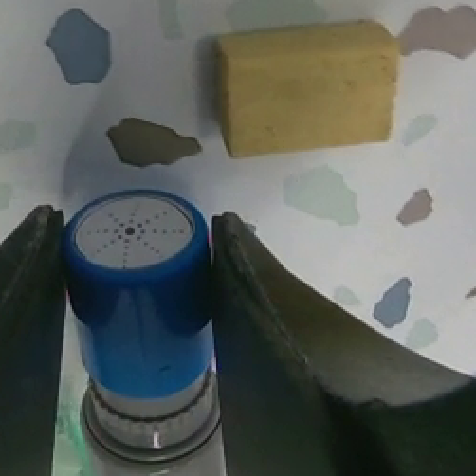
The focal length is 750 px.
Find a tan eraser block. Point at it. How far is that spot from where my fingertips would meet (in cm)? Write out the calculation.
Where the fingertips would meet: at (138, 222), depth ≈ 14.9 cm
Tan eraser block: at (302, 88), depth ≈ 13.9 cm
Forward = object depth - fingertip depth = 13.9 - 14.9 = -1.0 cm
Right of the fingertips ≈ 3.1 cm
Down from the fingertips ≈ -2.6 cm
Straight-line distance = √(forward² + right² + down²) = √((-1.0)² + 3.1² + (-2.6)²) = 4.2 cm
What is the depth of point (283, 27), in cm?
14.6
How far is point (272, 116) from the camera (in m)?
0.142
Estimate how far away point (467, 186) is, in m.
0.170
